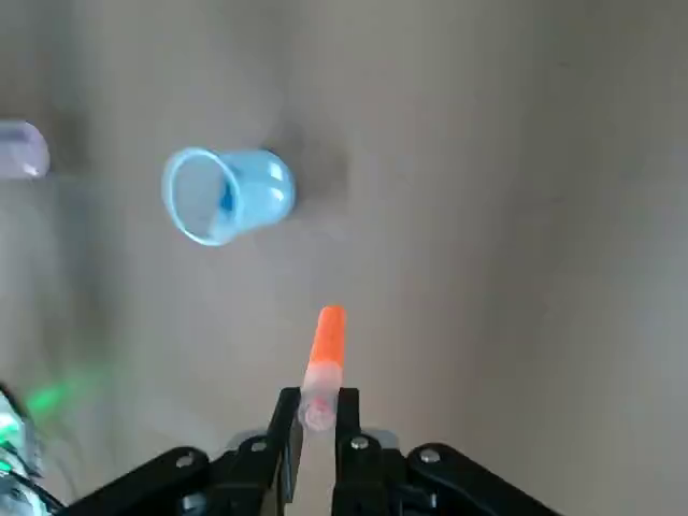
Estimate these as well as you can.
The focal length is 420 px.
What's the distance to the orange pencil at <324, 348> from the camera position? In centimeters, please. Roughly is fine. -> 19 cm.
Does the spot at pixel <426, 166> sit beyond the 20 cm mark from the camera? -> Yep.
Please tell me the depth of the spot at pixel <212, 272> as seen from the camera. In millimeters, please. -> 539 mm.
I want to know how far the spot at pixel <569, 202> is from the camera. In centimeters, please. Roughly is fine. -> 35 cm.
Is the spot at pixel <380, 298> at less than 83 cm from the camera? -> Yep.
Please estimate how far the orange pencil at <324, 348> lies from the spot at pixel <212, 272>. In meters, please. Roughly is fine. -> 0.39 m.
